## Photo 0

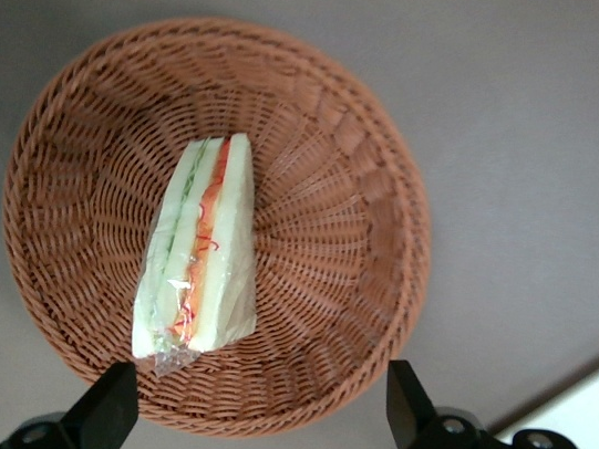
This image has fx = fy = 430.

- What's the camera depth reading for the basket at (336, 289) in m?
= 0.331
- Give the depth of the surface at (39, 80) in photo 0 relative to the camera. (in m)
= 0.333
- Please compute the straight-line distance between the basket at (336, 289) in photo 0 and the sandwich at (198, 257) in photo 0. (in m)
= 0.125
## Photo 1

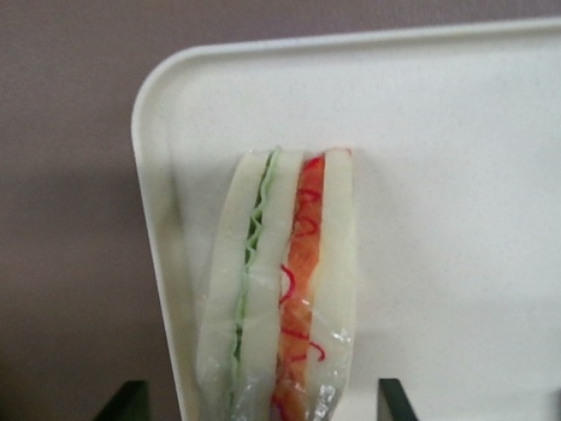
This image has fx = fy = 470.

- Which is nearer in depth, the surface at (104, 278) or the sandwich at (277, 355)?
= sandwich at (277, 355)
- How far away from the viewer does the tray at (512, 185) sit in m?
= 0.192
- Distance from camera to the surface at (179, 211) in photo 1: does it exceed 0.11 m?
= yep
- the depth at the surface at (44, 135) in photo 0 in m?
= 0.289
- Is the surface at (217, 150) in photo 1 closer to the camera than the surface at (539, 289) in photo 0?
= yep
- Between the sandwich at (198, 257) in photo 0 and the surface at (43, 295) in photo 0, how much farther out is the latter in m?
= 0.077
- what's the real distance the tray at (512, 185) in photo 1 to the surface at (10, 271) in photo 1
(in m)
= 0.235
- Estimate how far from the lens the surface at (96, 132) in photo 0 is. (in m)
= 0.311
